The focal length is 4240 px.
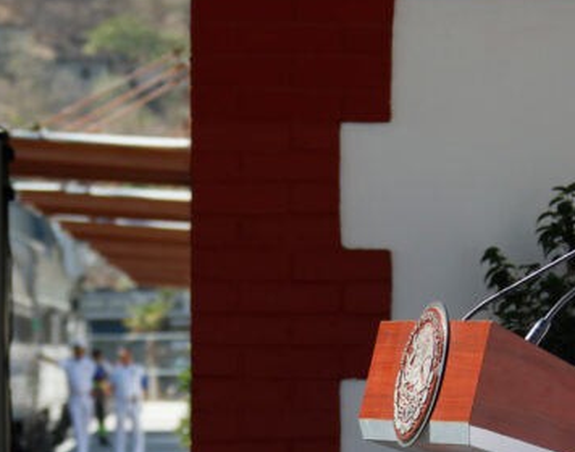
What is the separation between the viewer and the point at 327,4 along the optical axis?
12.9 m

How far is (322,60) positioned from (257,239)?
585 millimetres

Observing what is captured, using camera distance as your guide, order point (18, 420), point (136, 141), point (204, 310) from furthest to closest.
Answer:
point (18, 420)
point (136, 141)
point (204, 310)

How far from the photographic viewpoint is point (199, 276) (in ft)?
41.8

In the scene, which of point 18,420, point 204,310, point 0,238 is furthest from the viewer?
point 18,420

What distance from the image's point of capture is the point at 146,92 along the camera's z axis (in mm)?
66435

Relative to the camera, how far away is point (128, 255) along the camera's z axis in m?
75.0

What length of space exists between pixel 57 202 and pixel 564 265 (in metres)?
36.7

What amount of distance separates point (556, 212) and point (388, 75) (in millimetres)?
749

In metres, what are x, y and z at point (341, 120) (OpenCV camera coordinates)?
(0.16, -0.32, 12.85)

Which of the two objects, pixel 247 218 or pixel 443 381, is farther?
pixel 247 218

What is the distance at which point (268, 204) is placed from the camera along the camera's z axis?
12.8 meters

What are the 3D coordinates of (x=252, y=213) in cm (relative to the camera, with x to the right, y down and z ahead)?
(-10, -4, 1279)

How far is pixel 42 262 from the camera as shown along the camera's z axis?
74900 mm

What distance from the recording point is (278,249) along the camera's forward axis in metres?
12.8

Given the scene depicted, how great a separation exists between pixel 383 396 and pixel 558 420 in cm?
67

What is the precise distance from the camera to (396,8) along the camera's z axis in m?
12.9

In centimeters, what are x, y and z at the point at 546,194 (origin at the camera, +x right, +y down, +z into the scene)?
(79, -10, 1290)

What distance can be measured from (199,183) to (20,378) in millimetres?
49914

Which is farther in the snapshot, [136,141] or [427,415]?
[136,141]

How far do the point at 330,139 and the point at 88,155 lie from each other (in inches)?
928

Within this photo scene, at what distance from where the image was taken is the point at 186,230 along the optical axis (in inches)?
2122

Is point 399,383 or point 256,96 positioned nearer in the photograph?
point 399,383
